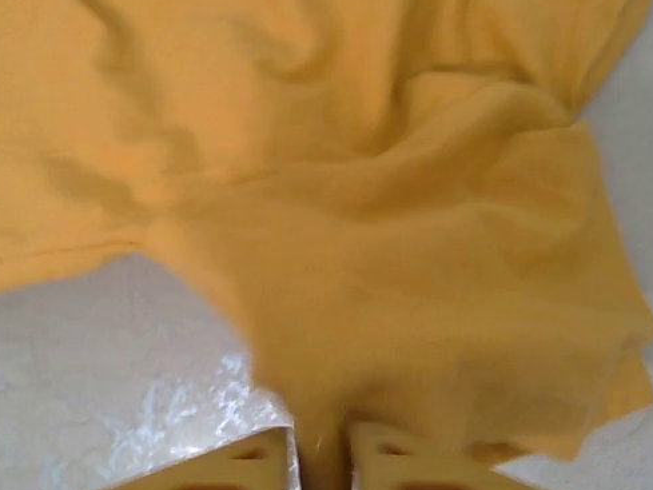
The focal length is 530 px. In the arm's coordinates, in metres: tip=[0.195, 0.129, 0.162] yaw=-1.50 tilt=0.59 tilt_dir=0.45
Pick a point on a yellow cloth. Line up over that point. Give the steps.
Yellow cloth: pixel (334, 130)
Going straight down, the gripper lands at: (325, 449)
Gap right in the image ≈ -0.028 m
Gap up in the image ≈ 0.100 m
Image right, in the arm's axes = (cos(yaw), sin(yaw)) = (cos(-1.50), sin(-1.50)) = (0.071, -0.997)
Image up, in the arm's axes = (-sin(yaw), cos(yaw)) = (0.997, 0.071)
Move = gap right × image right + gap up × image up = -0.028 × (0.071, -0.997) + 0.100 × (0.997, 0.071) = (0.098, 0.035) m
New position = tip + move = (0.195, 0.129) + (0.098, 0.035) = (0.293, 0.164) m
Distance to move = √(0.098² + 0.035²) = 0.104 m
Lined up before the move (within 0.02 m)? 0.104 ≥ 0.02, so no
